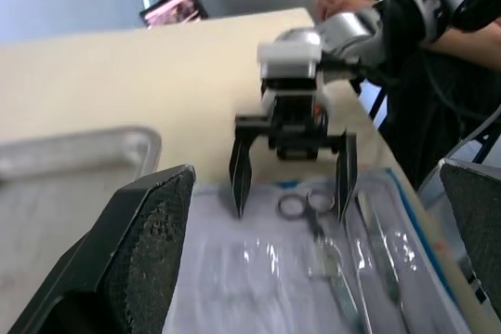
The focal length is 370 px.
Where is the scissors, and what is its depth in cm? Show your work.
Location: (312, 207)
Edges: (277, 203), (319, 215)
Apparent size = √((319 − 277)² + (215 − 203)²) = 44 px
Physical size ≈ 3.4 cm
Depth = focal length × physical size / apparent size = 370 × 3.4 / 44 = 28.6 cm
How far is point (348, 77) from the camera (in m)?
0.320
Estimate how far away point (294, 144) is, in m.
0.293
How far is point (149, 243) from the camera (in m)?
0.070
